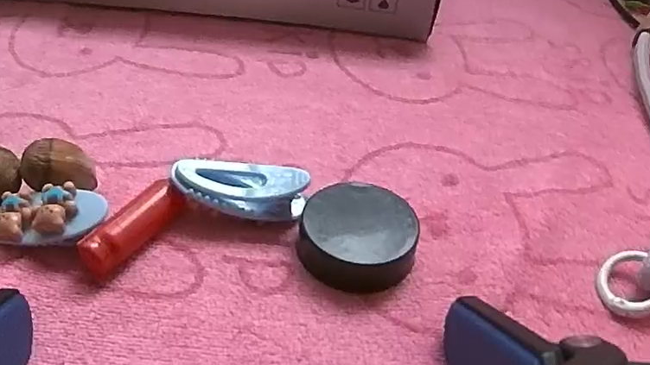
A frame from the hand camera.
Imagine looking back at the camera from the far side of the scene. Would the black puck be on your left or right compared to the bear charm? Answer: left
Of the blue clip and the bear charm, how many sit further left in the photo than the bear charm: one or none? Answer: none
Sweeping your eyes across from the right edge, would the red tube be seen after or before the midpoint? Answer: after
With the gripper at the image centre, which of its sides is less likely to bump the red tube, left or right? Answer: right
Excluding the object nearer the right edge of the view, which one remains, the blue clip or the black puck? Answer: the blue clip
